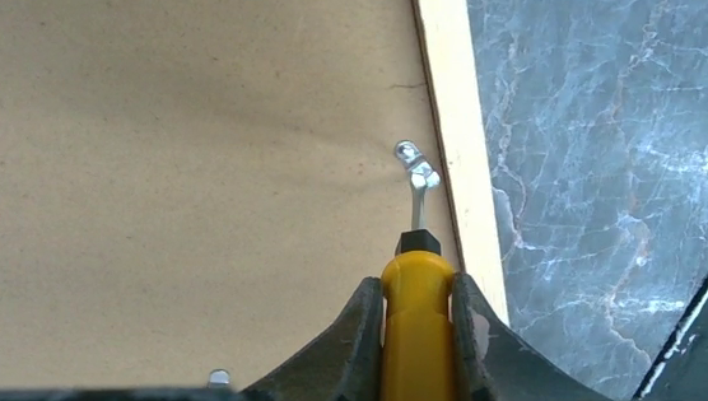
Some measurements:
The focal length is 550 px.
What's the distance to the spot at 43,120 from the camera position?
187 mm
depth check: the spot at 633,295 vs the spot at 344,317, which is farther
the spot at 633,295
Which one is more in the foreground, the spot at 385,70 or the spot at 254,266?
the spot at 385,70
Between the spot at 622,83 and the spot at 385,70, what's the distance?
95 mm
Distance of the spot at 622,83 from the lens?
204 mm
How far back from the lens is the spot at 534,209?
229 mm
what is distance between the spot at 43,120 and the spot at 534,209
181 mm
